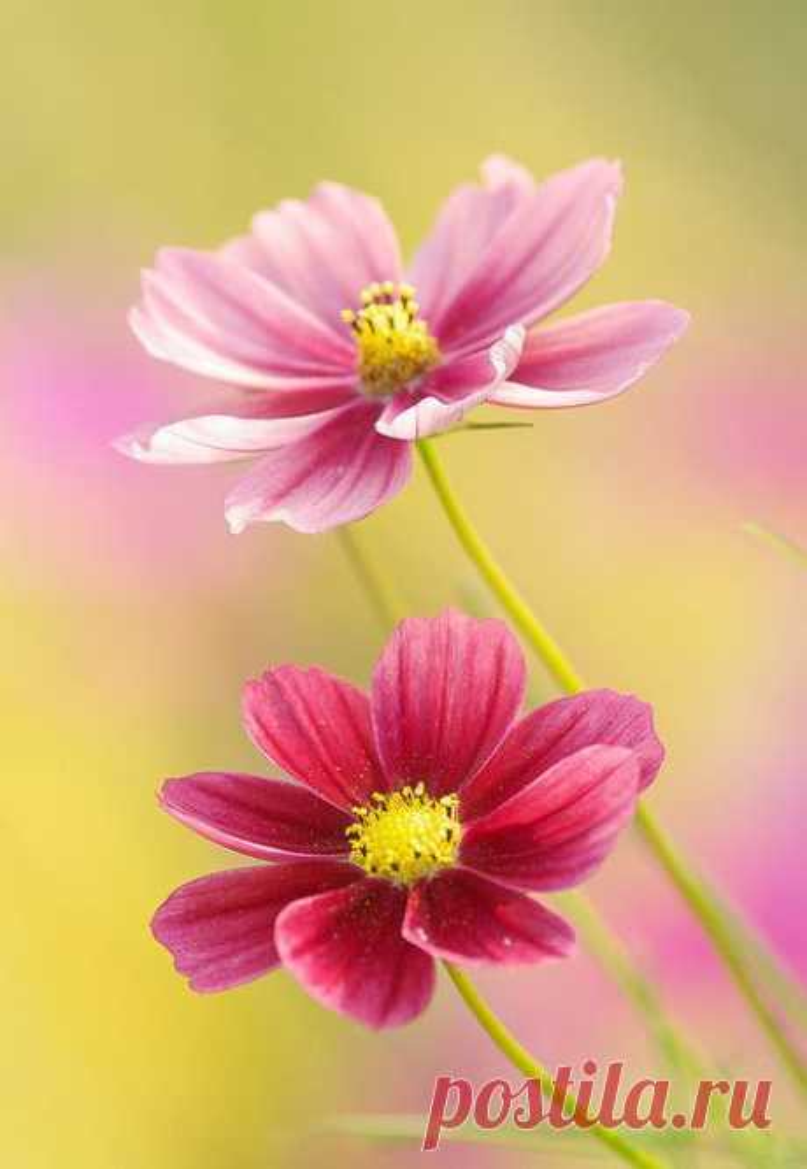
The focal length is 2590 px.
please estimate depth for the flower petal near 214,437
a. 16.4 centimeters b. 30.5 centimeters
=> b.
Is the surface at 634,715 nearer to the point the photo was taken from than the yellow flower center near 390,339?
a. Yes b. No
=> a.
What's the depth to the flower disc floret near 406,834?
a. 141.1 centimeters b. 29.0 centimeters c. 49.2 centimeters d. 83.3 centimeters
=> b.
Tell me how far into the scene the light pink cosmos flower near 388,336 sits, measured from the camera.
a. 10.1 centimeters b. 23.1 centimeters c. 15.3 centimeters d. 34.9 centimeters
=> d.
Could you work out the distance between the flower petal near 214,437 and the surface at 188,915?
a. 6.1 centimeters b. 3.3 centimeters
=> a.
